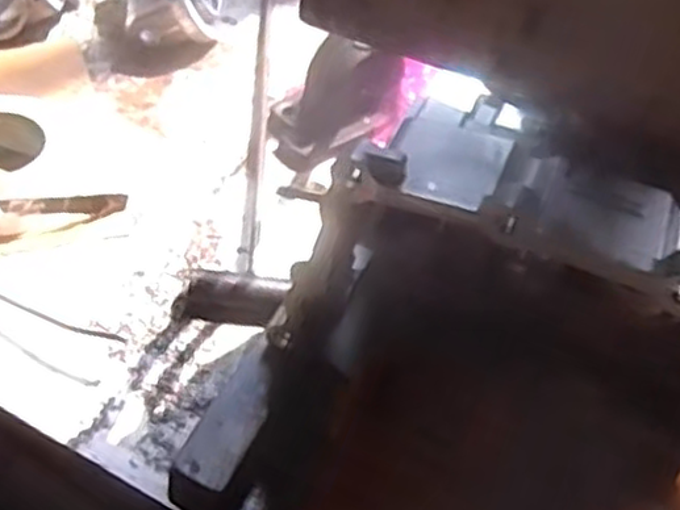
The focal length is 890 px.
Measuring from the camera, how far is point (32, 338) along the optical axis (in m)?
0.605

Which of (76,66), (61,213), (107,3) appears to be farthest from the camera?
(107,3)

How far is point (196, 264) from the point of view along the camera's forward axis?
668mm

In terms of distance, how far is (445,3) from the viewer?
0.291 meters

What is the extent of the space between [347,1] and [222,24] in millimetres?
606

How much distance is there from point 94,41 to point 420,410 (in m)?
0.553

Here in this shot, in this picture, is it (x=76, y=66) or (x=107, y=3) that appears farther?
(x=107, y=3)

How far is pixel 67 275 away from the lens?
0.649 meters

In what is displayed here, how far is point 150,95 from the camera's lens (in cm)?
81.1

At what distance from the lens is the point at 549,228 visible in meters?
0.420

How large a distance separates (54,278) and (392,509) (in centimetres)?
31.7

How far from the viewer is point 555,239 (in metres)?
0.417

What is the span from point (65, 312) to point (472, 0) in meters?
0.430

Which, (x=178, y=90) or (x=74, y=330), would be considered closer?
(x=74, y=330)

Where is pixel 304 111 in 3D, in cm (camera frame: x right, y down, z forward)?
(-3.2, -12.8, 79.1)

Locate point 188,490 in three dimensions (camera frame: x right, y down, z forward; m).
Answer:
(-0.087, 0.134, 0.510)

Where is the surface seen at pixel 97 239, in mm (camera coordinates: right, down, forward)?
(-189, -11, 677)

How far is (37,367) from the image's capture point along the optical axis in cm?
58.7

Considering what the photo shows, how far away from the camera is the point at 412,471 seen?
477 millimetres

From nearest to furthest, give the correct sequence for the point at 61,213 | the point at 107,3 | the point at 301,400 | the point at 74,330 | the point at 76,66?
the point at 301,400 < the point at 74,330 < the point at 61,213 < the point at 76,66 < the point at 107,3

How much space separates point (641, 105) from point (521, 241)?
0.436 ft

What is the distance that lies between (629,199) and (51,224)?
1.384ft

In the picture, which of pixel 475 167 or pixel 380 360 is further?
pixel 380 360
